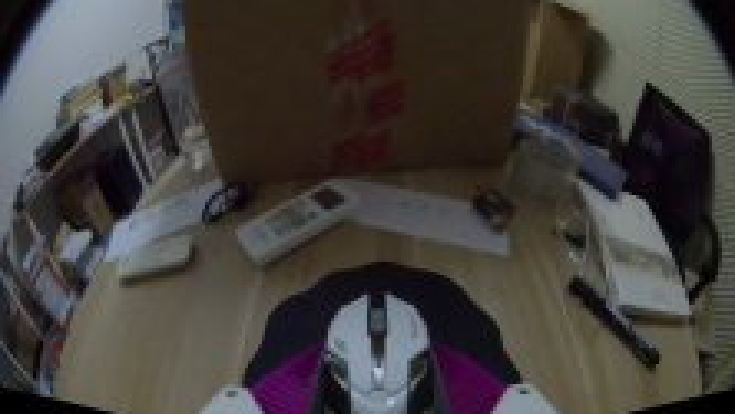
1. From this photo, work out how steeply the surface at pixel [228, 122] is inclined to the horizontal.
approximately 89°
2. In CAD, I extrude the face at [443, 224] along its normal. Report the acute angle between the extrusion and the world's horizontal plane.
approximately 88°
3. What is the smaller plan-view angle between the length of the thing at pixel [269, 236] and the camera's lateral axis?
approximately 39°
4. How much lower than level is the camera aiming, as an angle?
approximately 38°
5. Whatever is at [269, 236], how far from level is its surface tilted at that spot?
approximately 3°
